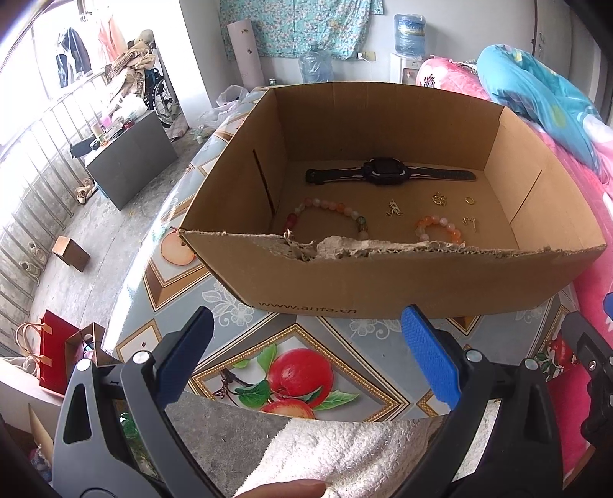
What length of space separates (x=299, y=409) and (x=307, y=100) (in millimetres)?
314

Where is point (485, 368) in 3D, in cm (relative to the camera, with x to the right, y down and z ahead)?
(6.0, 4.2, 5.4)

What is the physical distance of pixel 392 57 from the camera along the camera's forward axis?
4.759 ft

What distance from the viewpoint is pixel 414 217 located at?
23.7 cm

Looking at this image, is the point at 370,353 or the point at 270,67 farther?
the point at 270,67

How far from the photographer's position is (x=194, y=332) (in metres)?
0.085

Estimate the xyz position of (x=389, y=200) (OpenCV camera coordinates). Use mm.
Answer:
(92, -49, 254)

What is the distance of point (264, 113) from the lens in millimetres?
213

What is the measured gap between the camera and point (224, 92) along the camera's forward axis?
1482 mm

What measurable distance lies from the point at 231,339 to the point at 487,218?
0.310 metres

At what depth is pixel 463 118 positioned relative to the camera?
0.220 m

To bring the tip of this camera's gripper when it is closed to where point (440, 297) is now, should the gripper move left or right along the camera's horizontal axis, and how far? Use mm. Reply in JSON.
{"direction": "right", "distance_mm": 87}

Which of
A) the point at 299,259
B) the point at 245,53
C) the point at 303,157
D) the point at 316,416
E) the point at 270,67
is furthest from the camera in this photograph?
the point at 270,67

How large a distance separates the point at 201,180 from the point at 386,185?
0.263m

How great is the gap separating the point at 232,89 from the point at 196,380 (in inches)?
77.86

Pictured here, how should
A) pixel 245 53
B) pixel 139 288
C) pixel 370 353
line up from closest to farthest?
pixel 370 353
pixel 139 288
pixel 245 53

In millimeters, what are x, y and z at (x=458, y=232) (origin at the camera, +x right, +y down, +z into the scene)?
(158, -12, 212)

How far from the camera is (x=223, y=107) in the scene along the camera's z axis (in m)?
1.426

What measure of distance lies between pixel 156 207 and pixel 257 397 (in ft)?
4.210

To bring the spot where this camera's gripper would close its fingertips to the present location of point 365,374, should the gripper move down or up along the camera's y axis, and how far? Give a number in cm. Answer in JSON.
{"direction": "down", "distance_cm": 6.7}

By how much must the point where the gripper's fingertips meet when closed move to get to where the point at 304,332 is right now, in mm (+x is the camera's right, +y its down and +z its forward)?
(-3, 39, 55)

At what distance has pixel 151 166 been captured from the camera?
122.8 centimetres

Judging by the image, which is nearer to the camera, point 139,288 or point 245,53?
point 139,288

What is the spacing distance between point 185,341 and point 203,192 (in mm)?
87

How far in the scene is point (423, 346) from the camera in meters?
0.084

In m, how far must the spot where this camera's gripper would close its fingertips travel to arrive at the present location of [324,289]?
0.015

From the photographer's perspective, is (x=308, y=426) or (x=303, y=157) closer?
(x=308, y=426)
